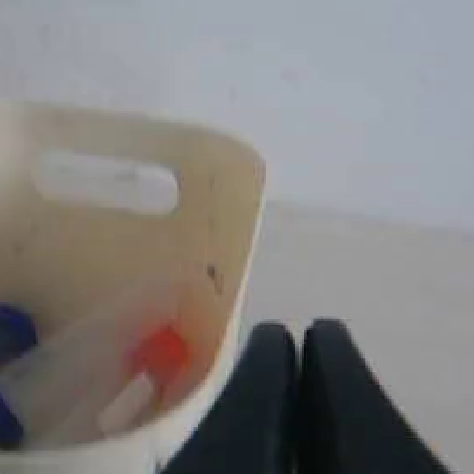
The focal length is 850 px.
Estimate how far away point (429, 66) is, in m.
0.65
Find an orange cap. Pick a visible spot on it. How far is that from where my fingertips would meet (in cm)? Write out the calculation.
Where the fingertips would meet: at (302, 382), depth ≈ 12.0 cm
Orange cap: at (160, 355), depth ≈ 48.3 cm
Ahead = object depth - fingertip depth = 48.3 - 12.0 = 36.3 cm
Right of the fingertips ≈ -8.2 cm
Down from the fingertips ≈ 8.1 cm
Distance = √(ahead² + right² + down²) = √(36.3² + (-8.2)² + 8.1²) = 38.1 cm
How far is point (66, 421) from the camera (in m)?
0.45
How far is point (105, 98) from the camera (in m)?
0.69
